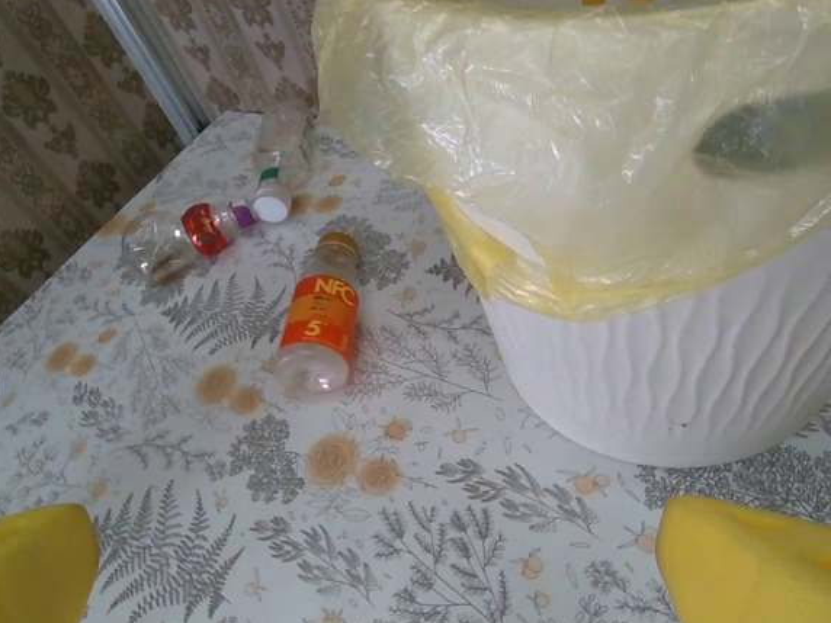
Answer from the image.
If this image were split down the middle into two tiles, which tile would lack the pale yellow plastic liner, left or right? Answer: Left
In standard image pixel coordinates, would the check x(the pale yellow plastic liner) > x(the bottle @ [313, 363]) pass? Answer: Yes
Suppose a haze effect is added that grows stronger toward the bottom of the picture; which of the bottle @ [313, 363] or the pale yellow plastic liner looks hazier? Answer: The bottle
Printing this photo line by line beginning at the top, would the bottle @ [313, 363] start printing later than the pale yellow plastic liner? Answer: Yes
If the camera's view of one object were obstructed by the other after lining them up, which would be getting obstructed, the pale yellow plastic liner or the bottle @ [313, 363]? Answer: The bottle
